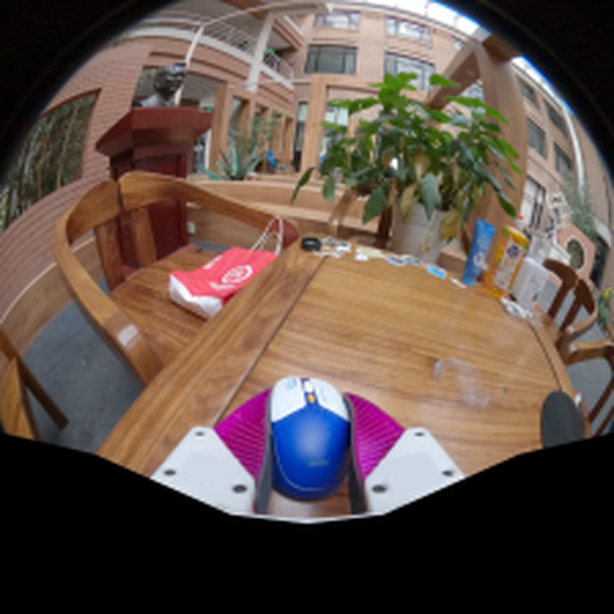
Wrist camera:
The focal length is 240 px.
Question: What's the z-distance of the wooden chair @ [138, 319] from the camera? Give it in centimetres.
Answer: 49.3 cm

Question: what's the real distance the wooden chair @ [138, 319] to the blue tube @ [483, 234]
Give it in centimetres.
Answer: 85.0 cm

